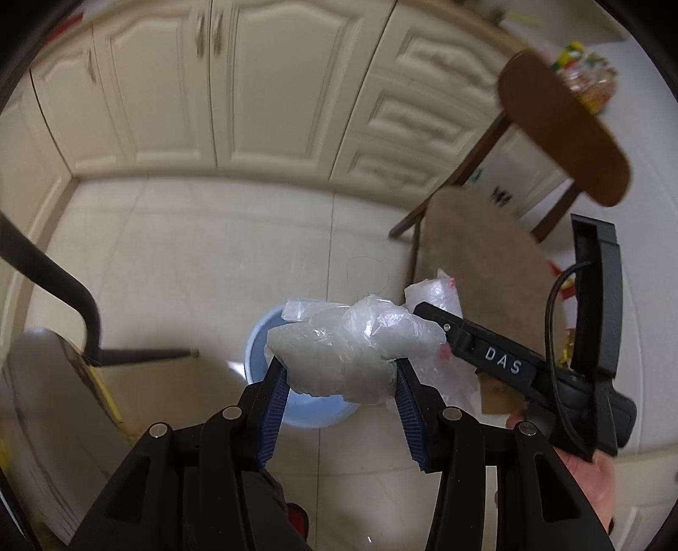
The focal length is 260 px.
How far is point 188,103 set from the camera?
1.616 feet

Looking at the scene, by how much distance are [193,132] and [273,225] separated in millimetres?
380

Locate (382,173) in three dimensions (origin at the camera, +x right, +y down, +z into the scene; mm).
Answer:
(118, -308, 681)

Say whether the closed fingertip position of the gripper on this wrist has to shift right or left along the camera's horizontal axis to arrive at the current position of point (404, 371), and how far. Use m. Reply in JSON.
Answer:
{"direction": "right", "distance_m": 0.027}

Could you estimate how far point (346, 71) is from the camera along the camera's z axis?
1.351 ft

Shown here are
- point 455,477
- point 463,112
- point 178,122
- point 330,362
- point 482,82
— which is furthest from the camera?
point 178,122

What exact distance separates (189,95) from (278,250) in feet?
1.650

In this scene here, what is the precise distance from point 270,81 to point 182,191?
456 millimetres

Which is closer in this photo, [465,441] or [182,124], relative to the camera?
[465,441]

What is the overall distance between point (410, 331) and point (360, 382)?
1.22 inches

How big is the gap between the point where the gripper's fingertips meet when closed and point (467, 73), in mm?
560

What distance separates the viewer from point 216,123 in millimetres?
564

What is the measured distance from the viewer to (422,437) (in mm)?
69

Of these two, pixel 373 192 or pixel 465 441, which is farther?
pixel 373 192

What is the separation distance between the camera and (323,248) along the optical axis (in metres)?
0.737

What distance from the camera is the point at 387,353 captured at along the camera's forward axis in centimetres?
11.3

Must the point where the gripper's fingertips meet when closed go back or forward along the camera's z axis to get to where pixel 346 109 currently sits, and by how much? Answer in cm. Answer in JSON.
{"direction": "forward", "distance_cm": 37.5}

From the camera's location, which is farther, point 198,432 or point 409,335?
point 409,335

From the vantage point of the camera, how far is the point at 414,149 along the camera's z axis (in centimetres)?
57.9

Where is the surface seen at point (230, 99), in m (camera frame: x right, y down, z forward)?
(-0.264, -0.453, 0.494)

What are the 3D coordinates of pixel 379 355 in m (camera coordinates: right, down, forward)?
(0.017, 0.030, 0.113)

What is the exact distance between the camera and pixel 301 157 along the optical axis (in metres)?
0.669

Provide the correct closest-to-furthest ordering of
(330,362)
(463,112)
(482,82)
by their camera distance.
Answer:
(330,362) → (482,82) → (463,112)

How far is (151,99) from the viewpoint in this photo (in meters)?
0.457

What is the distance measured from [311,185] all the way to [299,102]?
298 millimetres

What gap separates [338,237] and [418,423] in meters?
0.711

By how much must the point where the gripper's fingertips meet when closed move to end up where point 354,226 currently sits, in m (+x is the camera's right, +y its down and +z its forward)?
(0.043, -0.215, 0.654)
